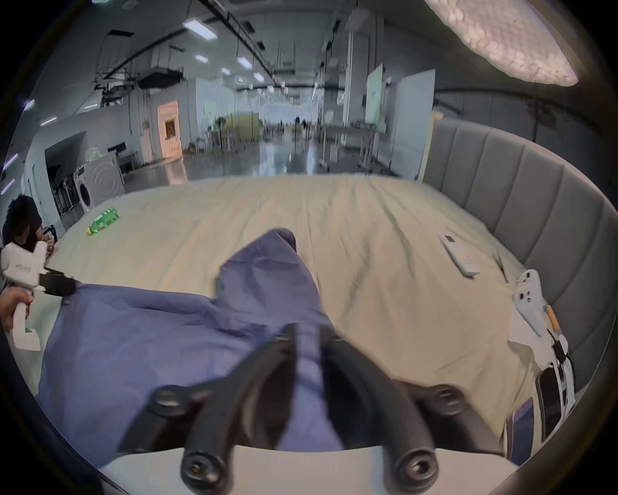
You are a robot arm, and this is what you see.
**I need the depth offset of the spot at (x=353, y=253) relative to the spot at (x=169, y=314), please.
A. 0.095 m
B. 0.142 m**
B

**What distance is the spot at (x=462, y=304) from the camera at?
A. 0.225 m
B. 0.338 m
C. 0.760 m
D. 0.507 m**
A

**How far off is the spot at (x=353, y=253) from the spot at (x=169, y=314)?
A. 0.936 m
B. 0.538 m
C. 0.309 m**
C

**Give me the depth of the spot at (x=214, y=236).
A. 0.357 m
B. 0.592 m**
A

**depth from camera for the spot at (x=464, y=234)
A. 0.642 m
B. 0.245 m
C. 0.396 m**
C

**For this image, is the spot at (x=450, y=284) less than 0.4 m away from the camera?
A. Yes
B. No**
A

